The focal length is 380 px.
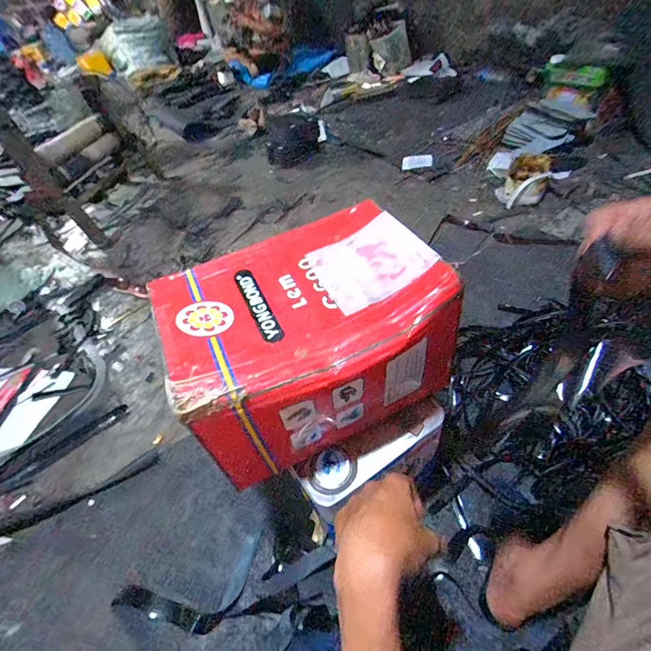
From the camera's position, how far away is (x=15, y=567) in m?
0.722

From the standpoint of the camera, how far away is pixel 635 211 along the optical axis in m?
0.297

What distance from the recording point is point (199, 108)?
2.461 m

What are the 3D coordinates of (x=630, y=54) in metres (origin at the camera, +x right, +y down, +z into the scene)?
(0.982, -0.873, 1.211)

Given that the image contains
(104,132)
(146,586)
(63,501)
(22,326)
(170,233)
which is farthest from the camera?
(104,132)

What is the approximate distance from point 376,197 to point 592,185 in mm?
735

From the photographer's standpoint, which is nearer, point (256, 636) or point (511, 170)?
point (256, 636)

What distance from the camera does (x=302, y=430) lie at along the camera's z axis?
466 millimetres

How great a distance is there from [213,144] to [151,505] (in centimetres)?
237.1

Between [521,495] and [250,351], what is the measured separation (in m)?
0.606

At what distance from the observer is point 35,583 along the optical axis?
70.2 centimetres

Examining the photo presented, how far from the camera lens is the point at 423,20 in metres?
2.095

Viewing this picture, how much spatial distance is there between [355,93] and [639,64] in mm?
1447

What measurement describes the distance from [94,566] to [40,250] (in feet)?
4.581

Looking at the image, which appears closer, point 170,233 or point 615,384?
point 615,384

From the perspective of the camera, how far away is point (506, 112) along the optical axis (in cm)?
147.7

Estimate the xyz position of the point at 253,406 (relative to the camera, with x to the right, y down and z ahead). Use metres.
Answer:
(-0.076, 0.086, 0.396)

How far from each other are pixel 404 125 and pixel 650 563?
1.921 metres

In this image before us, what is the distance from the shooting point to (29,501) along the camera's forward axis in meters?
0.800

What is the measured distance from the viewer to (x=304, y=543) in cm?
68.9

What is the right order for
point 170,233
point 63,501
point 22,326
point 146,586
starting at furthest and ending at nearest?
point 170,233
point 22,326
point 63,501
point 146,586

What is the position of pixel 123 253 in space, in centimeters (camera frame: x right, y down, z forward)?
(-82.1, -29.4, 152.6)

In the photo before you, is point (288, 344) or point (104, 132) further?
point (104, 132)
